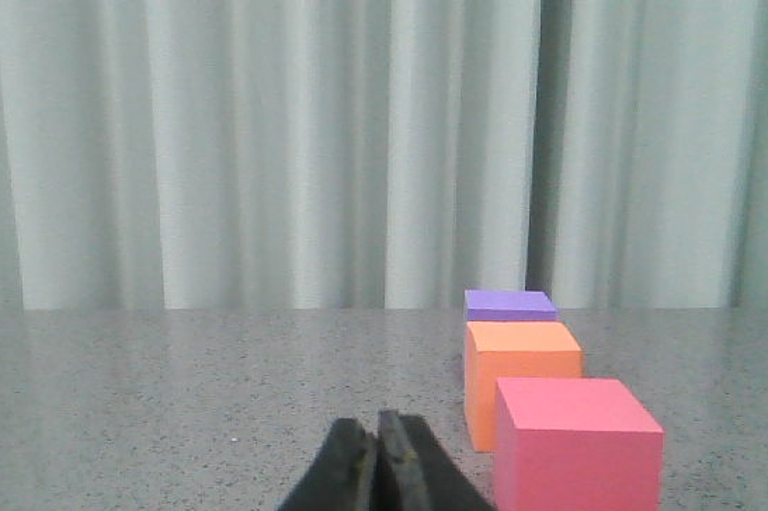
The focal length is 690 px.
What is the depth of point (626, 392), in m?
0.324
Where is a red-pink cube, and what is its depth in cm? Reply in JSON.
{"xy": [580, 445], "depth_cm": 28.5}
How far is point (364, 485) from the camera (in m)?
0.094
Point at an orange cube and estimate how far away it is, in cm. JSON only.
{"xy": [528, 347], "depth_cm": 38.8}
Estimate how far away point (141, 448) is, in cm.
40.4
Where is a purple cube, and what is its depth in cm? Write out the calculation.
Pixel: (487, 305)
Edges: (466, 305), (552, 305)
Span in pixels = 552 − 466 = 86 px
Real span ≈ 6.1 cm
Distance from the camera = focal length × real span ÷ span in pixels = 690 × 6.1 ÷ 86 = 48.9 cm
